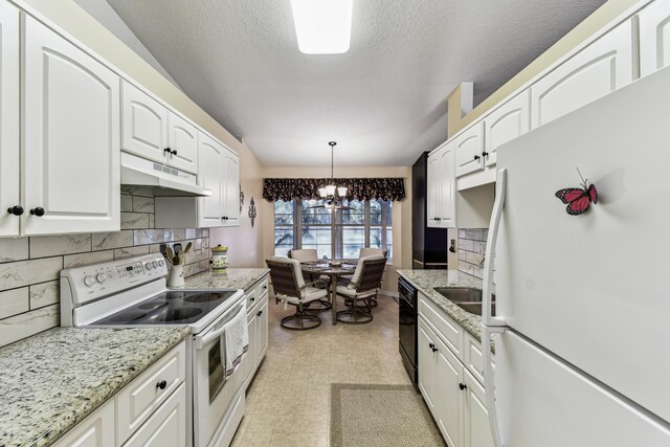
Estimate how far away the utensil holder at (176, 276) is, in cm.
196.9
